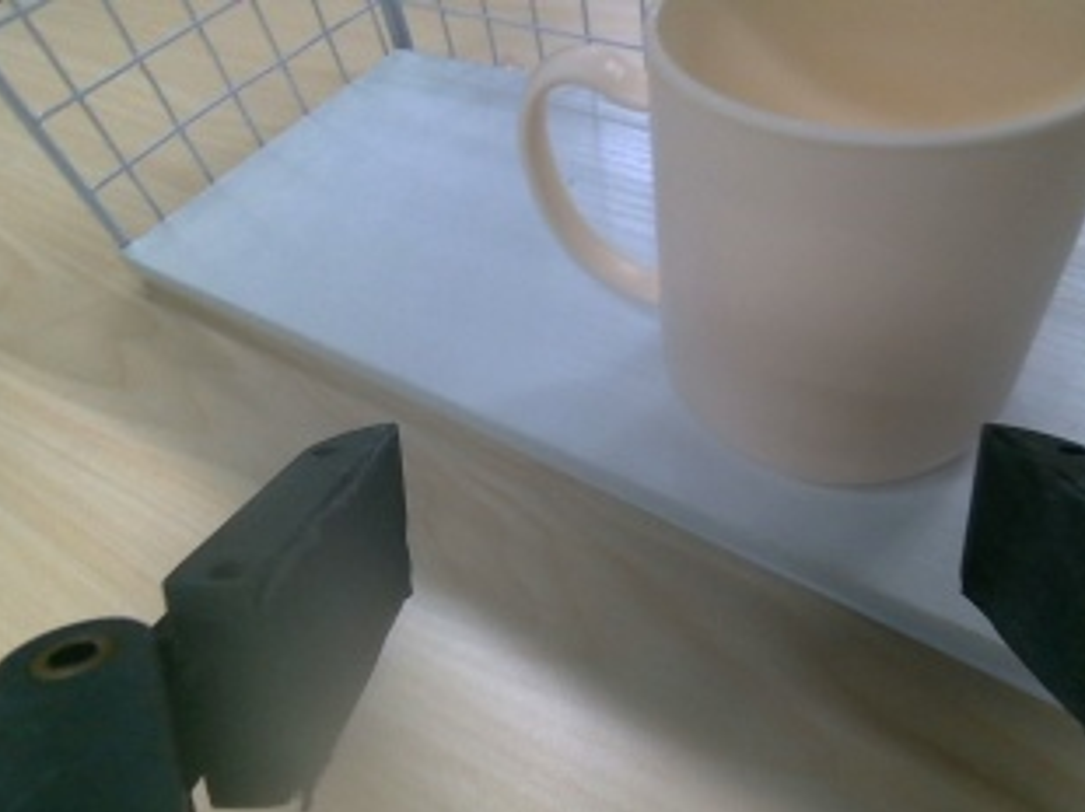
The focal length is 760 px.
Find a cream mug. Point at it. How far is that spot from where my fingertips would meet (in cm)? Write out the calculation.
Where the fingertips would meet: pixel (678, 463), depth ≈ 11.2 cm
Cream mug: pixel (824, 166), depth ≈ 11.4 cm
Forward = object depth − fingertip depth = 11.4 − 11.2 = 0.2 cm
Right of the fingertips ≈ 2.2 cm
Down from the fingertips ≈ -4.4 cm
Total distance = √(forward² + right² + down²) = √(0.2² + 2.2² + (-4.4)²) = 4.9 cm
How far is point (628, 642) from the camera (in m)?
0.18
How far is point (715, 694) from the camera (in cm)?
16.7
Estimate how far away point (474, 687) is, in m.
0.17
